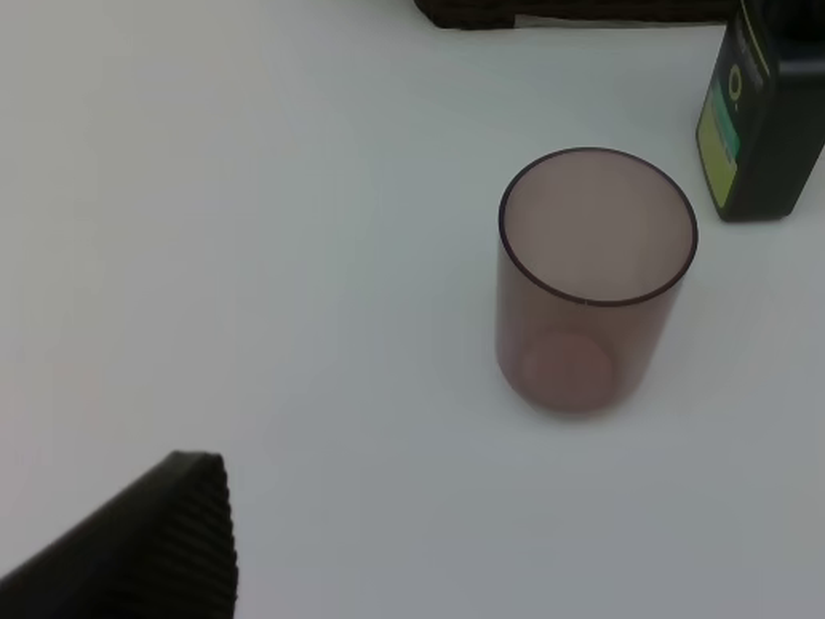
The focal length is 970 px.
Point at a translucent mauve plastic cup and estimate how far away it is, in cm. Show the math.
Pixel: (598, 227)
Edge pixels: (593, 411), (600, 148)
Size in the image = √((600 - 593)² + (411 - 148)²) = 263 px
True size ≈ 10.8 cm
Depth = focal length · true size / size in the image = 970 · 10.8 / 263 = 39.8 cm
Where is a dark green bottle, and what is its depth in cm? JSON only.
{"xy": [784, 79], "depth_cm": 39.2}
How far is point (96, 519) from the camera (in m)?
0.10
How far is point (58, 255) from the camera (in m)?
0.44
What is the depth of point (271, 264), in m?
0.44
